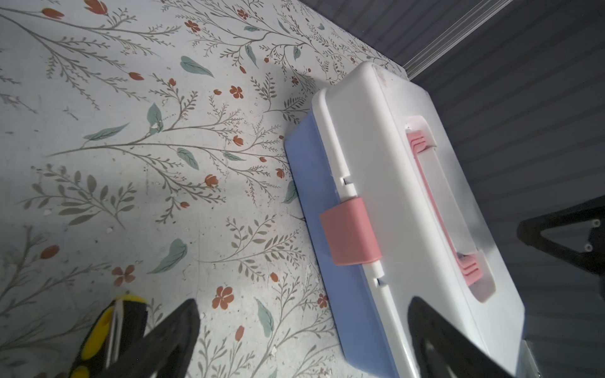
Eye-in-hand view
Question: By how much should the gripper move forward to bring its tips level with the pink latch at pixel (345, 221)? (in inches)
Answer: 3.5 in

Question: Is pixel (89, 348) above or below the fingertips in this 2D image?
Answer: below

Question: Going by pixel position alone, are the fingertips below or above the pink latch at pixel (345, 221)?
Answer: below

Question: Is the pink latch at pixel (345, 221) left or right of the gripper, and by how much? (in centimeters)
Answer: 3.8 cm to the right

